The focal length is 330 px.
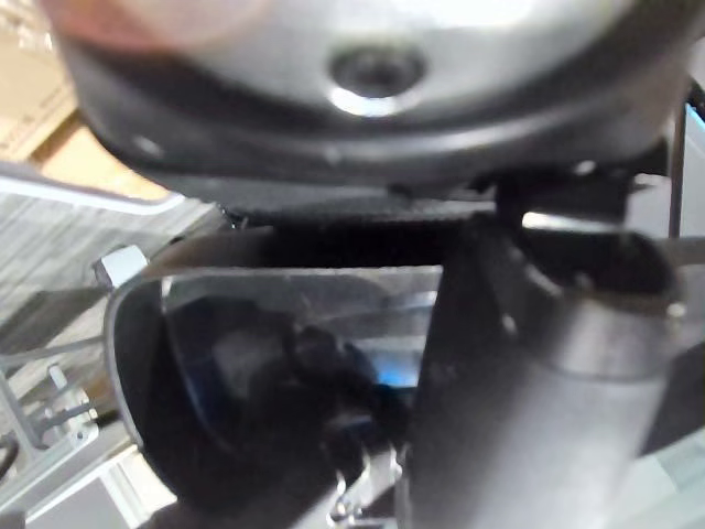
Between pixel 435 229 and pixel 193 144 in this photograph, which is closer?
pixel 193 144

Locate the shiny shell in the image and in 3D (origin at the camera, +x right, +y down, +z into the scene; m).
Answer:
[275, 363], at (-0.040, 0.036, 0.144)

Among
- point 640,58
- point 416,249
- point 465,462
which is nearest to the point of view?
point 640,58

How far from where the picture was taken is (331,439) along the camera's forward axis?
0.402ft

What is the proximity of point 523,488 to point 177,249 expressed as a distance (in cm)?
11.8

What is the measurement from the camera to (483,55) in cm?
4.1

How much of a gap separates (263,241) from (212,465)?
0.104 m

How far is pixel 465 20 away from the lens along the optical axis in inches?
1.54

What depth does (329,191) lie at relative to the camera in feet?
0.187

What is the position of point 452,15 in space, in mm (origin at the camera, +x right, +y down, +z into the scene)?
(10, -32, 39)

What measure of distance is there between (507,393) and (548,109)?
0.135 feet

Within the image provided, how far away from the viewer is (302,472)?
0.116m

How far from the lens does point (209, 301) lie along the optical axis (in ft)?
0.442

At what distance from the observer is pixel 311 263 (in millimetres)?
95

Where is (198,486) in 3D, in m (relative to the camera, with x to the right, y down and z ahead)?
(-0.069, 0.084, 0.136)

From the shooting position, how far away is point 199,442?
0.145 metres

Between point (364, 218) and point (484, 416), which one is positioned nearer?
point (484, 416)

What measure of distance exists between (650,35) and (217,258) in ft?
0.347
